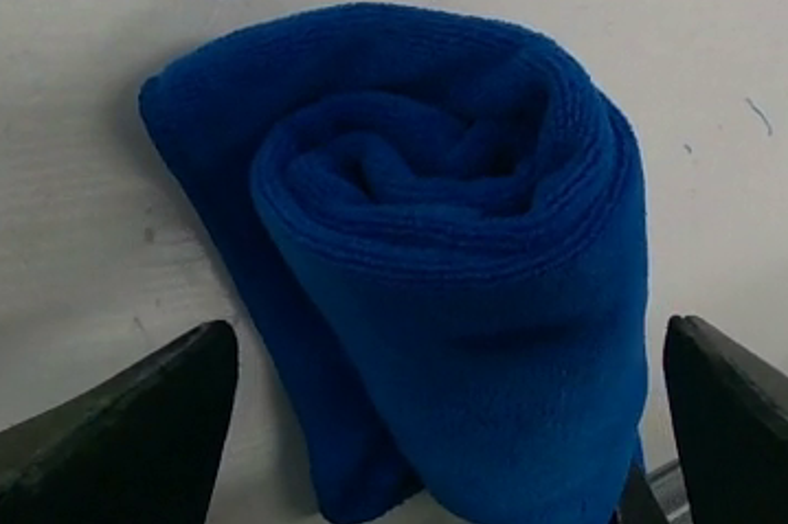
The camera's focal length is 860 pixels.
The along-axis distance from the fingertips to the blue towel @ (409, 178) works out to 3.0cm.
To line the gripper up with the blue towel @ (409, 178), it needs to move 0.9cm to the left.
